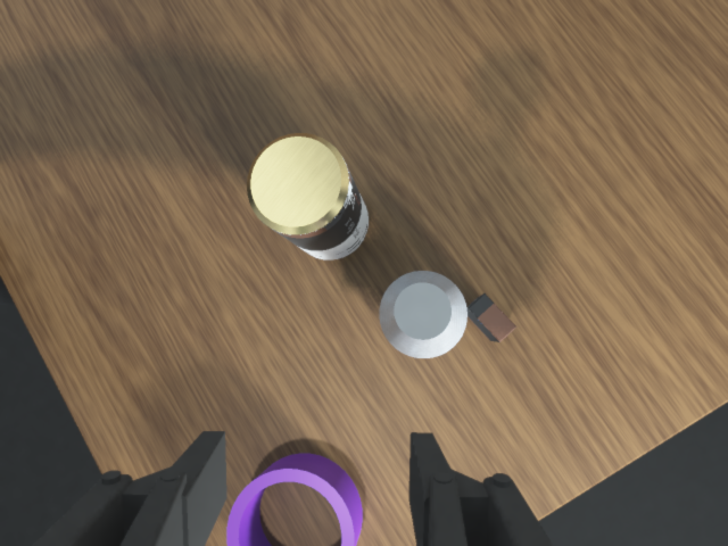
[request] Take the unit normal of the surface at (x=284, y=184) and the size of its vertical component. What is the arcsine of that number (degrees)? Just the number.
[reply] 90
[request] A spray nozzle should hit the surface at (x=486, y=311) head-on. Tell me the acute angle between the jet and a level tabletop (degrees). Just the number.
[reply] 90
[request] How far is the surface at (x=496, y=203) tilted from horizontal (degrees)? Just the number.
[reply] 0
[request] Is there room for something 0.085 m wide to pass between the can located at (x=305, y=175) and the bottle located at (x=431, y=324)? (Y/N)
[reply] N
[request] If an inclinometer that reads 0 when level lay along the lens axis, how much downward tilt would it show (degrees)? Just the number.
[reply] 81
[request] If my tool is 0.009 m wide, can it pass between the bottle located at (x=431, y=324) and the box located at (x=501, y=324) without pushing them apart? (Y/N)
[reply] N
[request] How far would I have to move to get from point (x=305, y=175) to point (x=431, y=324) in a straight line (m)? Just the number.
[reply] 0.125
